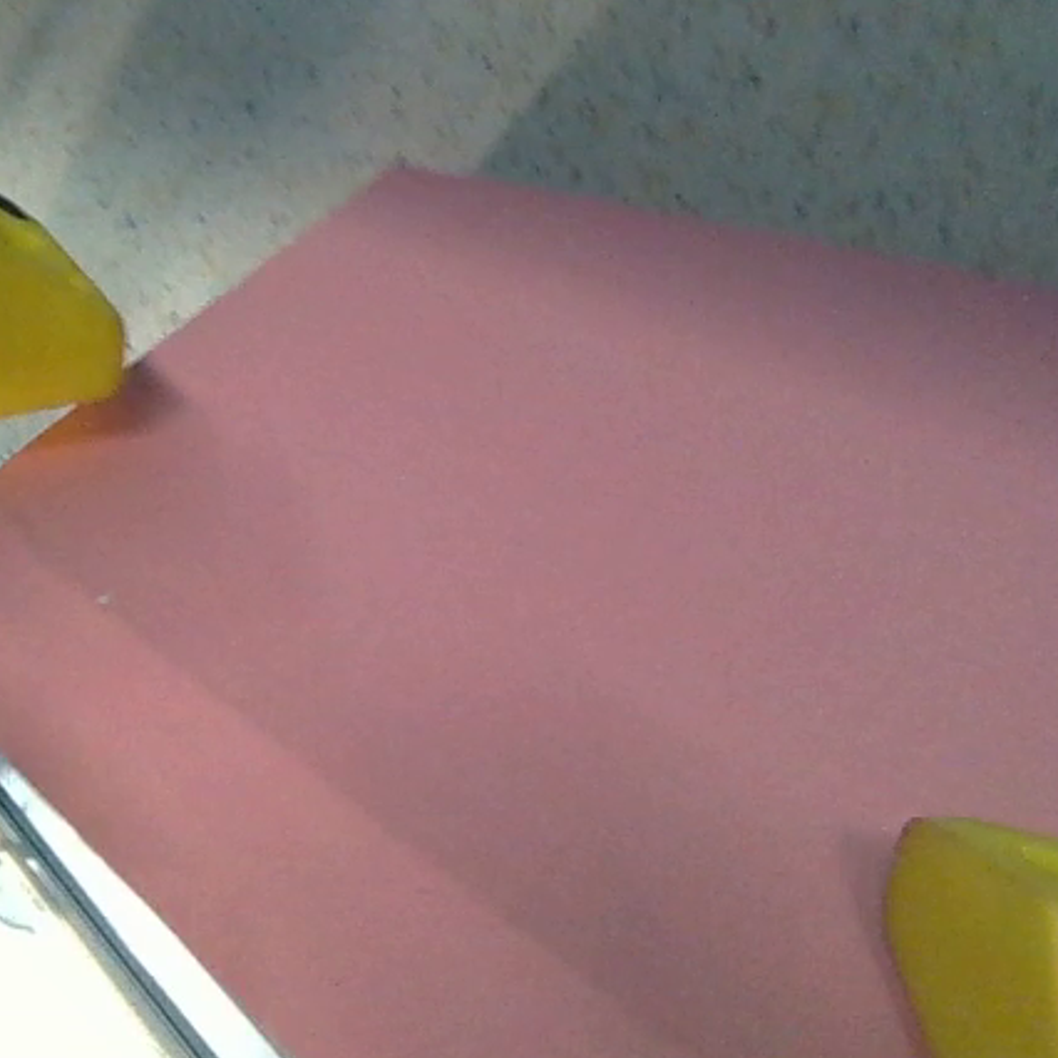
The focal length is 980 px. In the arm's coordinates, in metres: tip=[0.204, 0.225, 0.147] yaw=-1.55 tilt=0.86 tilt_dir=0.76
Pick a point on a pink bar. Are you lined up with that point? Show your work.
Pink bar: pixel (510, 622)
Spot straight below the gripper: (546, 827)
Gap right in the image ~ -0.014 m
Gap up in the image ~ 0.024 m
Image right, in the arm's axes = (cos(yaw), sin(yaw)) = (cos(-1.55), sin(-1.55)) = (0.021, -1.000)
Image up, in the arm's axes = (-sin(yaw), cos(yaw)) = (1.000, 0.021)
Move = gap right * image right + gap up * image up = -0.014 * (0.021, -1.000) + 0.024 * (1.000, 0.021) = (0.024, 0.015) m
Target = tip + move = (0.204, 0.225) + (0.024, 0.015) = (0.228, 0.240) m
Distance to move = sqrt(0.024**2 + 0.015**2) = 0.028 m
Lined up (within 0.02 m)? 0.028 >= 0.02, so no
